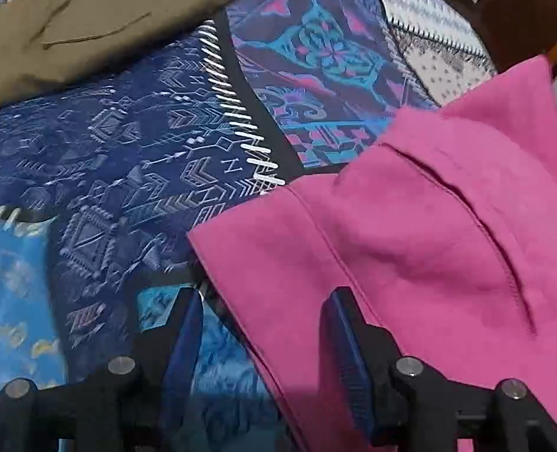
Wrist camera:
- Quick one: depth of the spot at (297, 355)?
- about 11.8 cm
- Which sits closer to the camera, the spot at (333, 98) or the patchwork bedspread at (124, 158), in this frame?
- the patchwork bedspread at (124, 158)
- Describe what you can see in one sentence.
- A bright pink cloth lies crumpled on a mostly blue patchwork fabric with floral prints and pale stitching, with dark gripper fingers along the bottom and a khaki item at the top left.
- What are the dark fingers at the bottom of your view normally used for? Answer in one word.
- Gripping
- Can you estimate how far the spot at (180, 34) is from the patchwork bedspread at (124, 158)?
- about 14.7 cm
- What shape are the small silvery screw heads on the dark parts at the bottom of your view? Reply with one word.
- Round
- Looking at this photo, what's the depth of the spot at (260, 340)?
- about 12.3 cm
